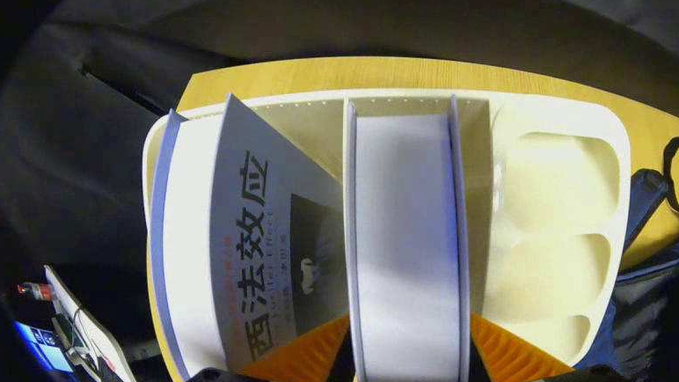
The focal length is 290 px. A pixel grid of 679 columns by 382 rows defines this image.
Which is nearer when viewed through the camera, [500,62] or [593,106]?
[593,106]

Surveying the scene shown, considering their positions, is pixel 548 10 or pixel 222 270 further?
pixel 548 10

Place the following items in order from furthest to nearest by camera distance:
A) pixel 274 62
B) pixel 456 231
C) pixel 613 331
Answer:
pixel 274 62 > pixel 613 331 > pixel 456 231

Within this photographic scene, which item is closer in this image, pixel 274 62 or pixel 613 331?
pixel 613 331

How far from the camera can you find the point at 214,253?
9.2 cm

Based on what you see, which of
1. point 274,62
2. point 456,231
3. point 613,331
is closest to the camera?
point 456,231

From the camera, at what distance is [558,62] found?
0.245m

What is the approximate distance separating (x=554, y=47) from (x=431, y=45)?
0.531 feet

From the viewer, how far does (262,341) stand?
0.360 feet

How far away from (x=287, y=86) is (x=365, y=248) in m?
0.328

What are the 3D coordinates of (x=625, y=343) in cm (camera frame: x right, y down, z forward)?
(35.3, 23.4, 15.6)

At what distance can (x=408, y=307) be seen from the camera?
0.293 ft

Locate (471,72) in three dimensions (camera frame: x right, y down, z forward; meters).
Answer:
(0.160, -0.178, 0.300)

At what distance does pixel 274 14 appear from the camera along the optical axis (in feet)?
0.940

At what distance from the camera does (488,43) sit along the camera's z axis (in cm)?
26.4

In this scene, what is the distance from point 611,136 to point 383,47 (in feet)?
0.993

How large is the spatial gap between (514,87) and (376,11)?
20.7 cm

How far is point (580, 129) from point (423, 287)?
0.132 m

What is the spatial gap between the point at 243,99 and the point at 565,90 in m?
0.459

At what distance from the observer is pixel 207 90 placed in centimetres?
39.8

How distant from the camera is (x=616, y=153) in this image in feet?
0.333

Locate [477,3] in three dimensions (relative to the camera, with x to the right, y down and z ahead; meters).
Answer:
(0.127, -0.236, 0.208)

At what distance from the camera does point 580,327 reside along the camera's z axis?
11.1 cm
